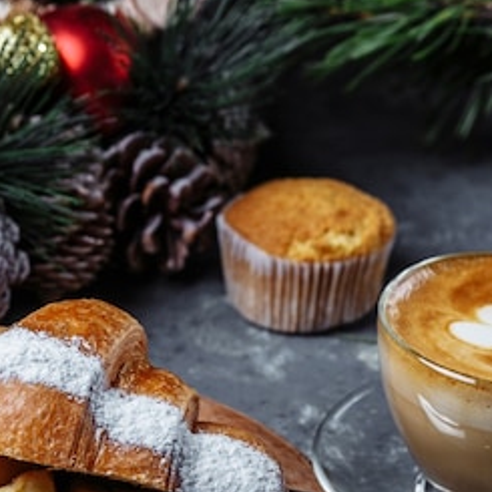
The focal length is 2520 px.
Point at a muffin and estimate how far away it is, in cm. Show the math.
Pixel: (304, 254)
Edge pixels: (221, 262), (392, 243)
Apparent size = sqrt((392 - 221)^2 + (262 - 243)^2) = 172 px
True size: about 6.8 cm
Depth = focal length * true size / apparent size = 2520 * 6.8 / 172 = 99.6 cm
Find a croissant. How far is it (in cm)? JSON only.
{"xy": [37, 460], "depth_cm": 79.8}
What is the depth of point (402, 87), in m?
1.20
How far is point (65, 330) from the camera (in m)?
0.83
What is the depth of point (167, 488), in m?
0.80
